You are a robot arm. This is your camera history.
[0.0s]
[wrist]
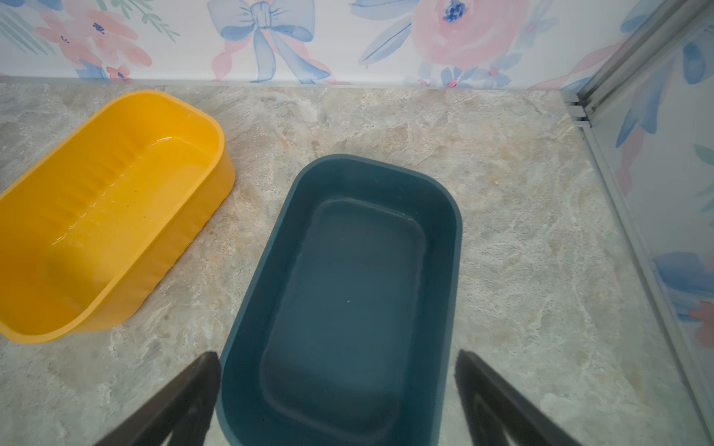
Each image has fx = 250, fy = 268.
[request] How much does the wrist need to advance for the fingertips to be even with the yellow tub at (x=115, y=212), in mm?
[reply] 218 millimeters
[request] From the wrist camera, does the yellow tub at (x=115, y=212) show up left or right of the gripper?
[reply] Left
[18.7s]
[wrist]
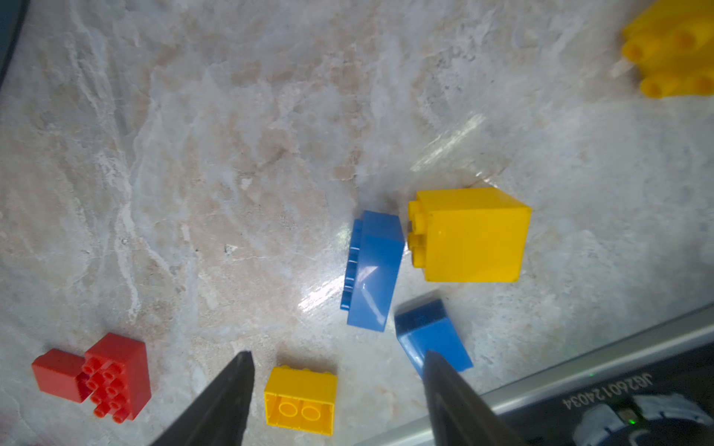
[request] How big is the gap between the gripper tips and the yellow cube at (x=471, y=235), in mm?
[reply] 73 millimeters
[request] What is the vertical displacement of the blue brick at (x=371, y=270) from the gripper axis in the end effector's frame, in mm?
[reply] 17 millimeters up
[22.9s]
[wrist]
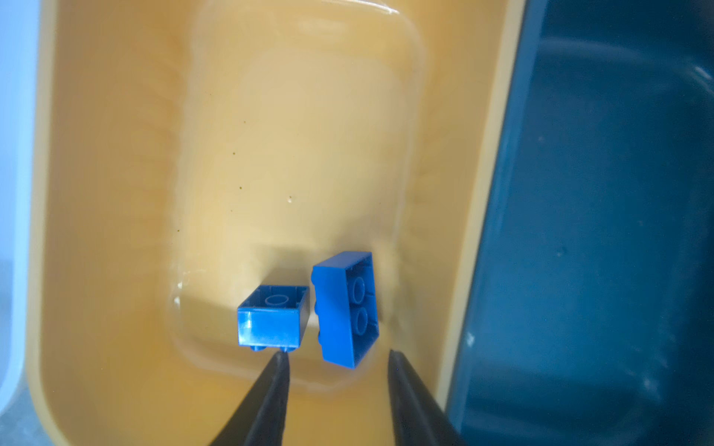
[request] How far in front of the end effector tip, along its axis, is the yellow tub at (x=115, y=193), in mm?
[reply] 53 millimeters
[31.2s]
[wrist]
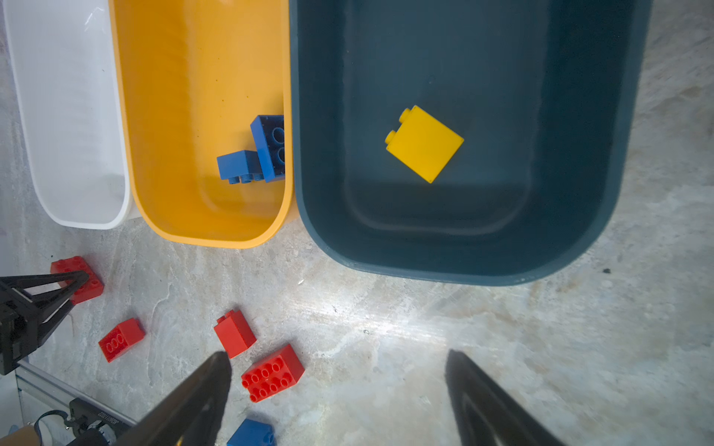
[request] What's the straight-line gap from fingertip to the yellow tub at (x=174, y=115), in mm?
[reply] 268 millimeters
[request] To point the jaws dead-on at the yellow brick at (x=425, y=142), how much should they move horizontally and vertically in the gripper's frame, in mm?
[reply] 59 millimeters to the right / 58 millimeters up
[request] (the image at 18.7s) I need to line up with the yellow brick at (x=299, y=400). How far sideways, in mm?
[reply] 26 millimeters to the left
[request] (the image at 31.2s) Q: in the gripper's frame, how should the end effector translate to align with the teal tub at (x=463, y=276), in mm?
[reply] 70 millimeters to the right / 1 millimeter up
